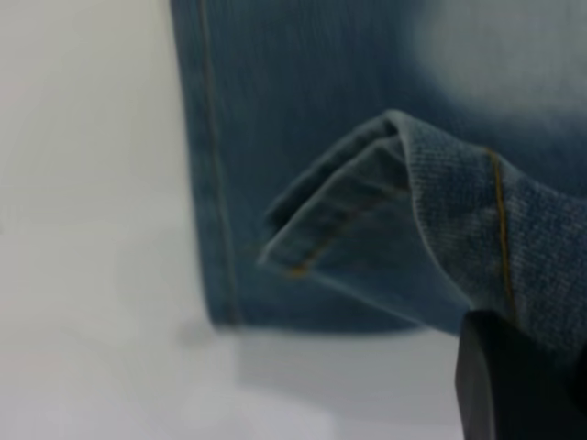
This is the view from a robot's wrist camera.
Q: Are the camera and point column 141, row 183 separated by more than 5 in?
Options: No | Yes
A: Yes
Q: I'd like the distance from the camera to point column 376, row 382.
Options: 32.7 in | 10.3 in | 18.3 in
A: 10.3 in
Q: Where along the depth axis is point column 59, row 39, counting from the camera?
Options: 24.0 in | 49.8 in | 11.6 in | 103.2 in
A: 11.6 in
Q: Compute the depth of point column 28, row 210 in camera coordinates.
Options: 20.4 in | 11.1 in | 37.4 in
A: 11.1 in
